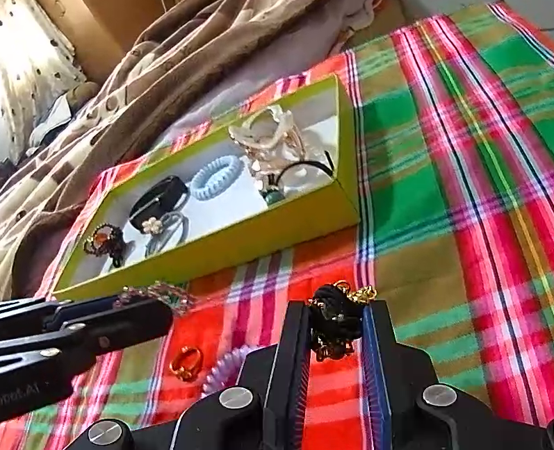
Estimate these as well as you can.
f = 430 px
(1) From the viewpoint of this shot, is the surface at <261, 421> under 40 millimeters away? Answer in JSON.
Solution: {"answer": false}
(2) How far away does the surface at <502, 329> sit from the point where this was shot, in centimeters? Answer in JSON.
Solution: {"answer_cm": 15.1}
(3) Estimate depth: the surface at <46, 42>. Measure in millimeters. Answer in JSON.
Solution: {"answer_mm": 2263}
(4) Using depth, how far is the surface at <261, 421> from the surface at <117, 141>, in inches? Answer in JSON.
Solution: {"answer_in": 27.9}
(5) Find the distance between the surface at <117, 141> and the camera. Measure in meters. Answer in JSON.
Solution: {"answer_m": 0.703}
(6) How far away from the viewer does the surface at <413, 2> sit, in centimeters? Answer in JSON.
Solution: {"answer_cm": 83.8}
